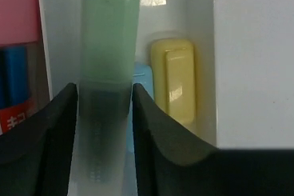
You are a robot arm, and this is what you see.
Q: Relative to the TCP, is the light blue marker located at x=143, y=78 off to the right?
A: yes
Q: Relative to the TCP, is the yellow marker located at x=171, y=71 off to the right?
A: yes
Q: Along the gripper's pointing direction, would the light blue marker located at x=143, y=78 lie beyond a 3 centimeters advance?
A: no
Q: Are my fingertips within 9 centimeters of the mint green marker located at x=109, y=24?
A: yes
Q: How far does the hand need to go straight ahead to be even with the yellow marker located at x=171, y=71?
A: The yellow marker located at x=171, y=71 is 0.018 meters ahead.
